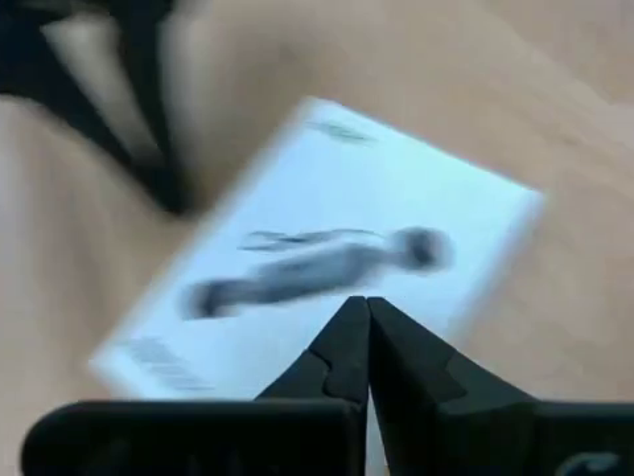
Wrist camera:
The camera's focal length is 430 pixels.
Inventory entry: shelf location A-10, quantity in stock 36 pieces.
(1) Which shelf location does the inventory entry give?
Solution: The shelf location is A-10.
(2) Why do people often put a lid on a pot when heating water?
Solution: A lid keeps the heat in, so the water boils sooner.
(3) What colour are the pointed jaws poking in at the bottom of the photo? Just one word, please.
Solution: Black
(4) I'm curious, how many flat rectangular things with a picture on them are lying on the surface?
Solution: There is one.
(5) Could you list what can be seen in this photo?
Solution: I can see a white rectangular item with a dark picture on it, a light brown surface, black gripper jaws and a dark angular shape in the upper left corner.
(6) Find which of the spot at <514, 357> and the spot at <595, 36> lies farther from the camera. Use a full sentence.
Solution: Out of the spot at <514, 357> and the spot at <595, 36>, the one further from the camera is the spot at <595, 36>.
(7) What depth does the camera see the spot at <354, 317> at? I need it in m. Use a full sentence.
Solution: The camera is separated from the spot at <354, 317> by 0.090 metres.
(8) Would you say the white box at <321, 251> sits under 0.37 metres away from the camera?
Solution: yes
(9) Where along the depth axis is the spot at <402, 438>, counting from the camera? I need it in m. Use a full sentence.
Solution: The range from the camera to the spot at <402, 438> is 0.073 metres.
